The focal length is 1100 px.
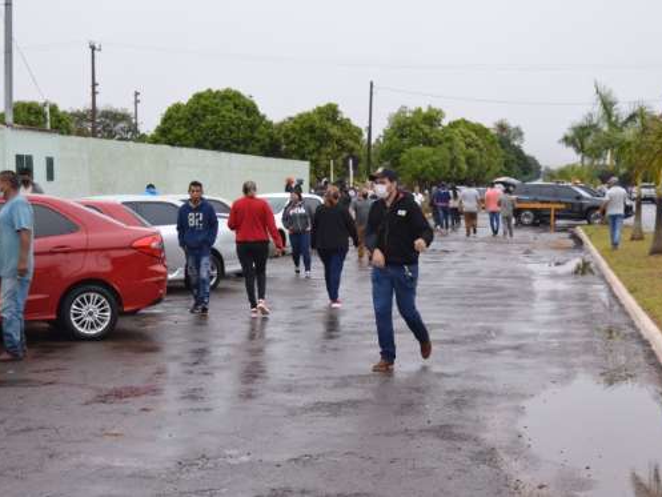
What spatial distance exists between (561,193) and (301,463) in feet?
128

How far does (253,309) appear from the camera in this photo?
14.2m

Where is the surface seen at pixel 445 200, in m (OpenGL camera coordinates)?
(3.98, 1.67, -38.43)

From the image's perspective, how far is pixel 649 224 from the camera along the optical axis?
1681 inches

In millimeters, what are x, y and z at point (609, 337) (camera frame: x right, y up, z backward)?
(3051, -978, -12137)

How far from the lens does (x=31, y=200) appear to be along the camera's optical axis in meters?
11.7

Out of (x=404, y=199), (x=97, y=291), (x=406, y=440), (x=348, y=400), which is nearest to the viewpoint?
(x=406, y=440)

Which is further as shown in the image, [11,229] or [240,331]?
[240,331]

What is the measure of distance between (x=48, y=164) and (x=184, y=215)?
51.0 ft

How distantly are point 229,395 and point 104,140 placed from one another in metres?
24.3

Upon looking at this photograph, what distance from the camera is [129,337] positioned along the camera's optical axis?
1213 centimetres

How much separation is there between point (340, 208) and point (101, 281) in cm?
543

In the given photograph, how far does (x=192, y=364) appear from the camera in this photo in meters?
10.3

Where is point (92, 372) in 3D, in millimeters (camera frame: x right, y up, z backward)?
(-2133, -1108, -9838)

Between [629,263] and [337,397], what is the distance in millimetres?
14109

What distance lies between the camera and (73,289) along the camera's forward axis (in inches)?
462

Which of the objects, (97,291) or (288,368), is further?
(97,291)

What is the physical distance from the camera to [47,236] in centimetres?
1162

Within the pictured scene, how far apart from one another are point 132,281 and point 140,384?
9.73 feet

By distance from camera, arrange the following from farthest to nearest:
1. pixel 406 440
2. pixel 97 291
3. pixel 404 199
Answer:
pixel 97 291, pixel 404 199, pixel 406 440

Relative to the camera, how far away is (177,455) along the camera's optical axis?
676 centimetres

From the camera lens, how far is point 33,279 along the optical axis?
37.7 ft
